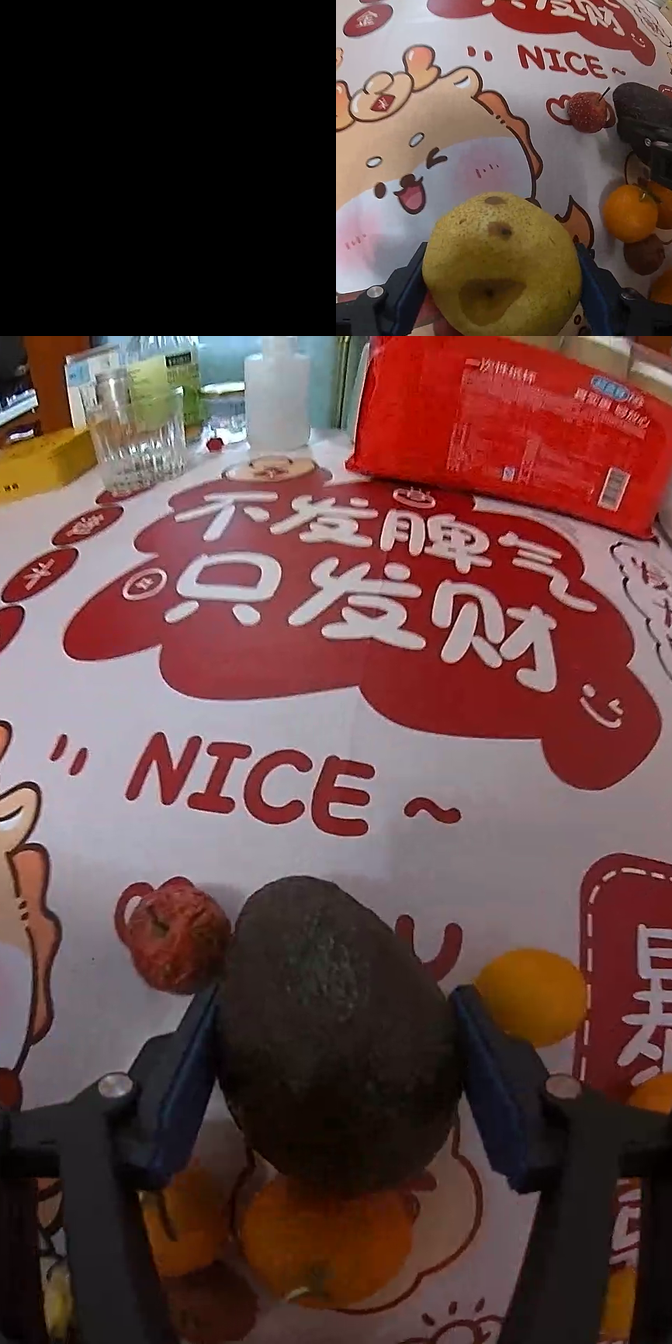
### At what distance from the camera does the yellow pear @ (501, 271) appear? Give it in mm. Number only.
73

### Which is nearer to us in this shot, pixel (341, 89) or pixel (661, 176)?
pixel (661, 176)

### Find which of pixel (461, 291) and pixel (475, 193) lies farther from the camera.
pixel (475, 193)

